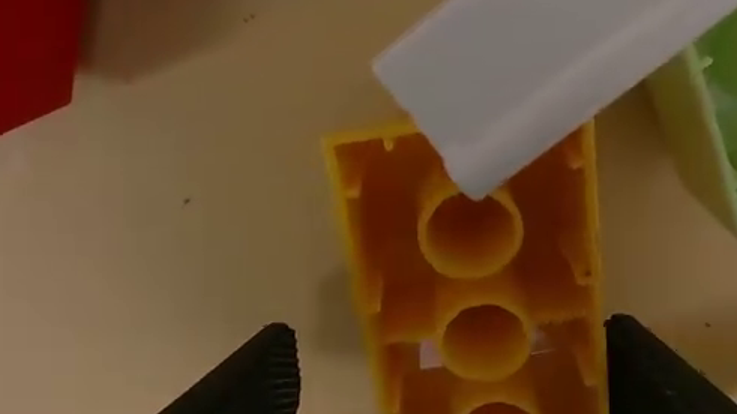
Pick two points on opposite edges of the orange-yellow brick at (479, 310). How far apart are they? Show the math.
Real span ≈ 3.2 cm
Opposite edges: (361, 316), (599, 304)
Span in pixels = √((599 - 361)² + (316 - 304)²) = 238 px
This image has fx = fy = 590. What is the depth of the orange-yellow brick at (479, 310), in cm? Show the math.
Depth = focal length × real span / span in pixels = 590 × 3.2 / 238 = 7.9 cm
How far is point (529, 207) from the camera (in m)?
0.09
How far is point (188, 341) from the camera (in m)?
0.10
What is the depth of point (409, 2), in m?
0.09
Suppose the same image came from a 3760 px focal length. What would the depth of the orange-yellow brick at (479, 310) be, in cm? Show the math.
Depth = focal length × real span / span in pixels = 3760 × 3.2 / 238 = 50.6 cm
